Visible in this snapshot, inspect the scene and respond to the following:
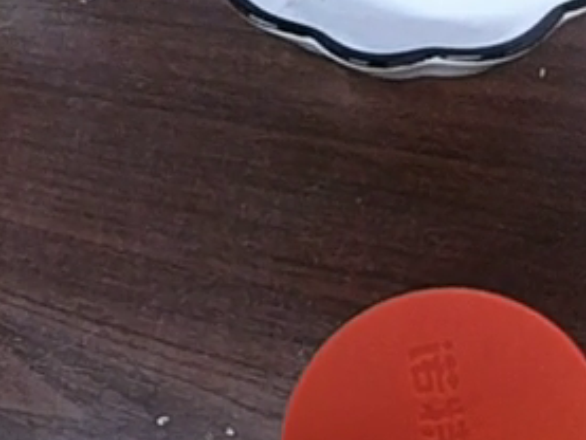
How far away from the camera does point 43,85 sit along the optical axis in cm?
24.3

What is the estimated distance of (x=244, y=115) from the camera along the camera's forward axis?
0.750 feet

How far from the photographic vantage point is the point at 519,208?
0.210m

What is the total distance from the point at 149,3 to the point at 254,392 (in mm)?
137

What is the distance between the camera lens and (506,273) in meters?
0.207

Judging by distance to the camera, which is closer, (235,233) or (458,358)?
(458,358)

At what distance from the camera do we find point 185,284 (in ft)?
0.728

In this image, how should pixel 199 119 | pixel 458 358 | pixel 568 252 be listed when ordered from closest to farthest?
pixel 458 358
pixel 568 252
pixel 199 119

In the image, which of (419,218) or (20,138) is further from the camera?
(20,138)

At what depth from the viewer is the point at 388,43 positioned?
18.9 cm

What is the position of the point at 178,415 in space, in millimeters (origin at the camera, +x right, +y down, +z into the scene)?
(-36, 60, 215)

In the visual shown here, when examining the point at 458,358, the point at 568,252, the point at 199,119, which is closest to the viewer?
the point at 458,358

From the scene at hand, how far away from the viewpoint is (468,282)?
20.9 centimetres

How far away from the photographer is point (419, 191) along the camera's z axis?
0.708ft

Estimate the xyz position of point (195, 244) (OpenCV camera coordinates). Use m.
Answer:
(-0.030, 0.008, 0.224)

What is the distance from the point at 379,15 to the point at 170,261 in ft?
0.331

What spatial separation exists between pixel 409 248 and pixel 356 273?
1.8 cm

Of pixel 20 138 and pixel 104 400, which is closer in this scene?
pixel 104 400

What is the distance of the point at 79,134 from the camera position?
0.237 meters

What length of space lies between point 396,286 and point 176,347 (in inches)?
2.76

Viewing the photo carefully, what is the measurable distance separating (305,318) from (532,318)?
0.117 meters

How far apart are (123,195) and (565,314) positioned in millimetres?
144

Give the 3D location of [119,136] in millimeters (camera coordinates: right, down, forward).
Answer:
(-58, -28, 234)
